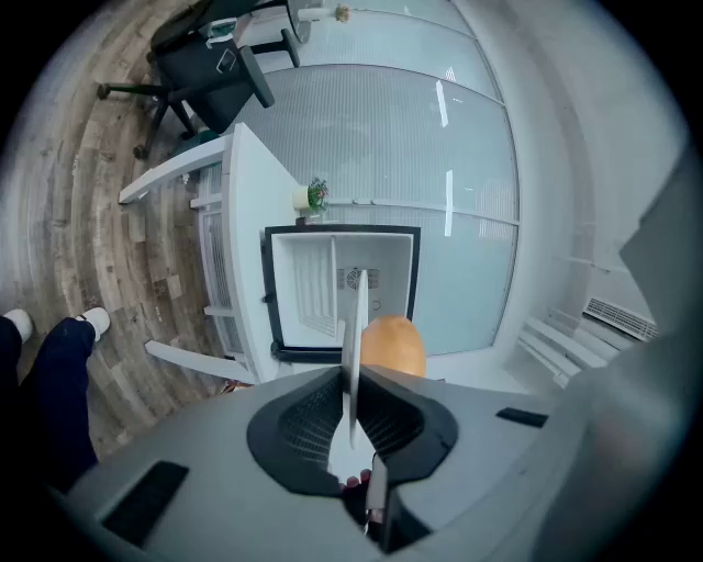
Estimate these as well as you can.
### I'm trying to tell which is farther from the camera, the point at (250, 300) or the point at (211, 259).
point at (211, 259)

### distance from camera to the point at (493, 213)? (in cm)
91

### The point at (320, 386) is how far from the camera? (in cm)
8

